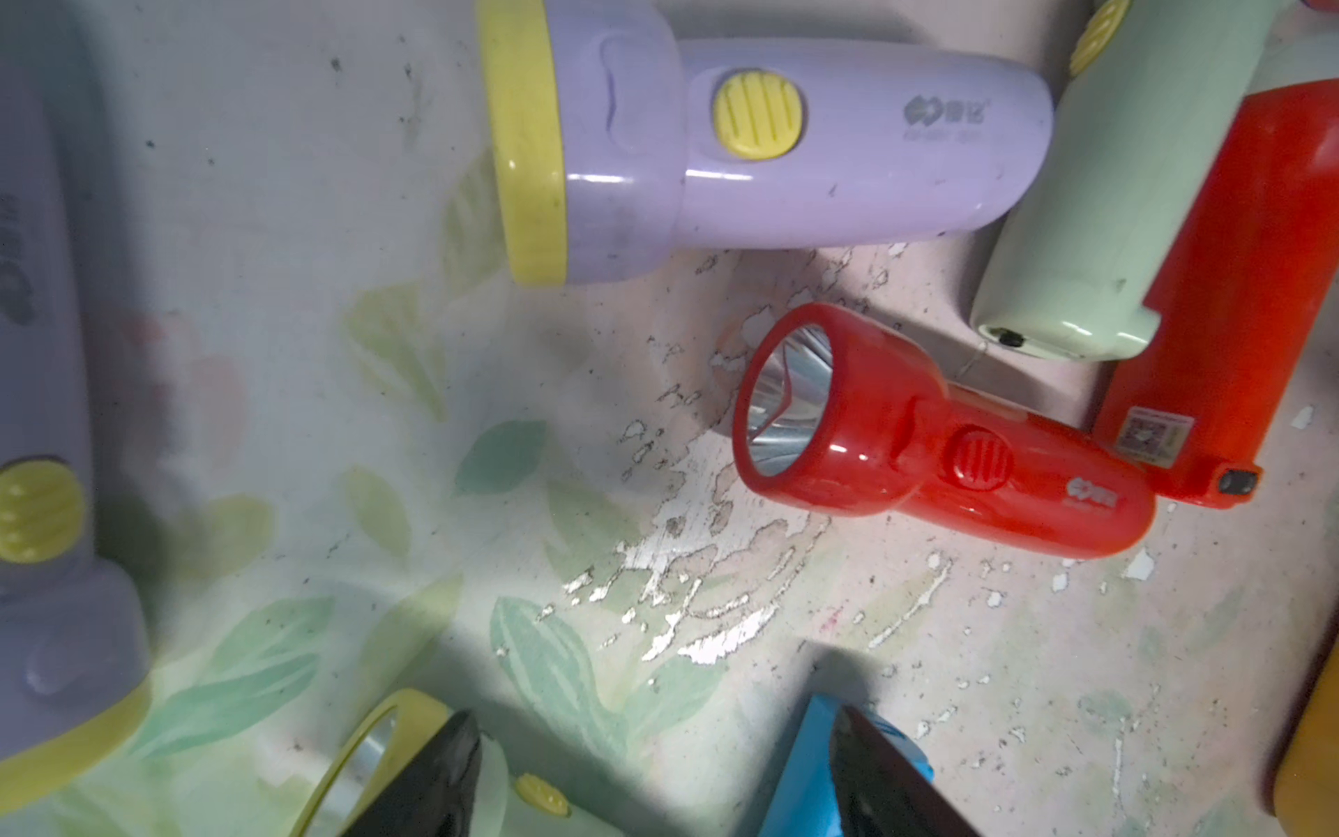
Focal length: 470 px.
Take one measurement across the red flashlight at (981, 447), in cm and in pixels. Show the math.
True span: about 11.8 cm
Opposite edges: (741, 387), (1149, 489)
Span in pixels = sqrt((1149 - 741)^2 + (489 - 387)^2) = 421 px
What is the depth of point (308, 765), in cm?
12.5
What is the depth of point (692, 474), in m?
0.137
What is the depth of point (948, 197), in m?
0.102
